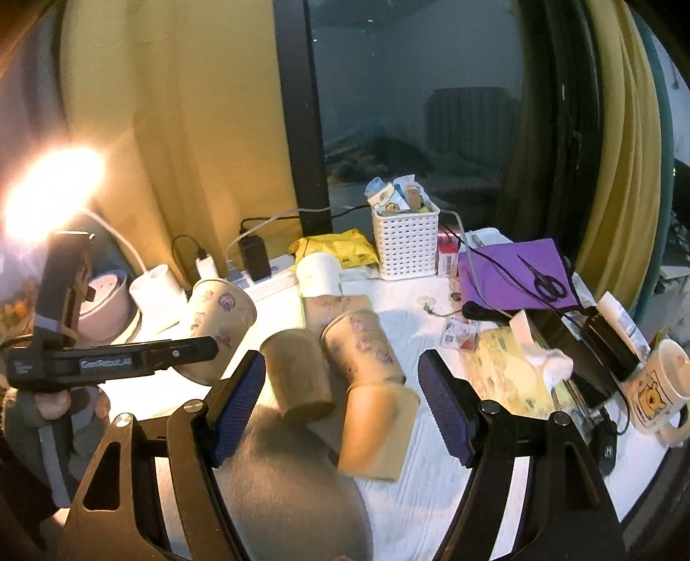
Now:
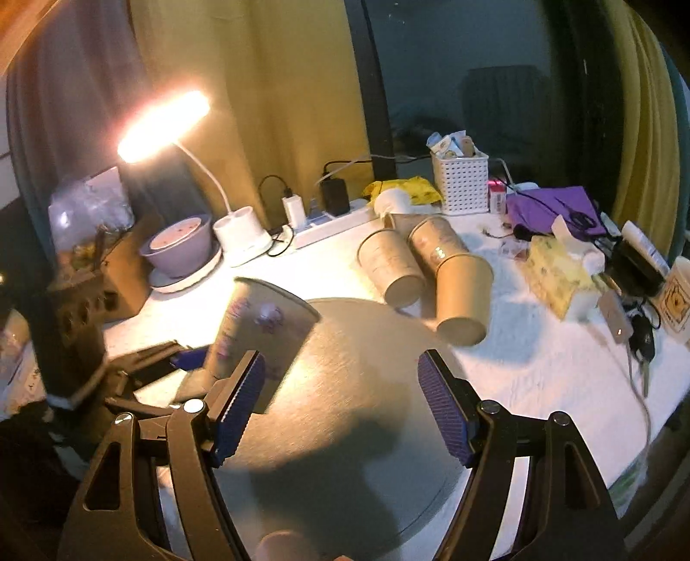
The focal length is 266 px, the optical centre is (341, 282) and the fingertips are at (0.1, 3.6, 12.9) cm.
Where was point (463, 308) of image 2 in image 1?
[370, 456]
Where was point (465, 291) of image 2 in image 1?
[376, 434]
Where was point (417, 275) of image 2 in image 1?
[321, 400]
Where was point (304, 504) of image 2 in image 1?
out of view
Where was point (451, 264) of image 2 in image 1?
[364, 394]
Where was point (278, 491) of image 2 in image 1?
out of view
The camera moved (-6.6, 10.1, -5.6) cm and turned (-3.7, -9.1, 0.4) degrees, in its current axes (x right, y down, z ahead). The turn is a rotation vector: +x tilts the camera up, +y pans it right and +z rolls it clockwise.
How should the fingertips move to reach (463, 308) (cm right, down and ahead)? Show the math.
In image 1: (370, 456)
Lens distortion: too large to triangulate
Estimated depth ≈ 23.1 cm
Right of the camera ≈ 11.4 cm
Down from the camera ≈ 2.4 cm
Offset = (right, down, depth) − fingertips = (11.4, 2.4, 23.1) − (0.1, 3.6, 12.9) = (11.3, -1.2, 10.2) cm
Is that point where the fingertips would close? no
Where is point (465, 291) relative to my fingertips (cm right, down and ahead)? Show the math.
In image 1: (376, 434)
Lens distortion: too large to triangulate
Estimated depth ≈ 24.1 cm
Right of the camera ≈ 12.2 cm
Down from the camera ≈ 0.9 cm
Offset = (right, down, depth) − fingertips = (12.2, 0.9, 24.1) − (0.1, 3.6, 12.9) = (12.1, -2.7, 11.2) cm
Is that point where the fingertips would close? no
